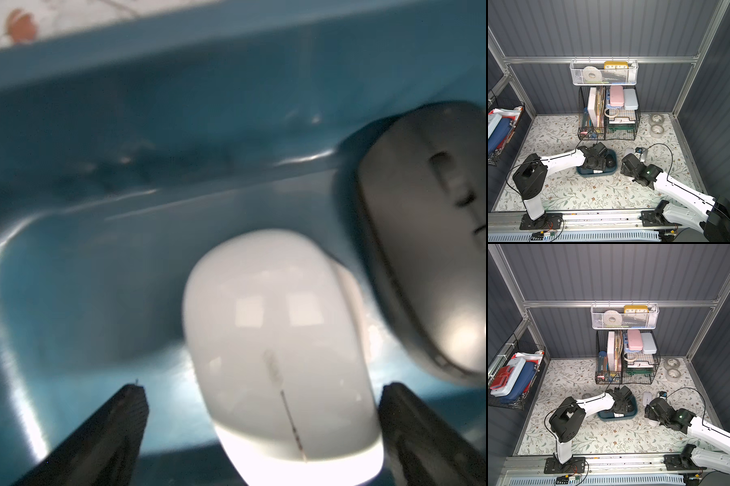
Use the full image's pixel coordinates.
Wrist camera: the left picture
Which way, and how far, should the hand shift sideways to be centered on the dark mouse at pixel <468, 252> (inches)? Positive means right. 2.6
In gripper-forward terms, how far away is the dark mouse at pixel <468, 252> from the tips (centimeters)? 1.2
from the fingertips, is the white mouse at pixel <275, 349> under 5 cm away yes
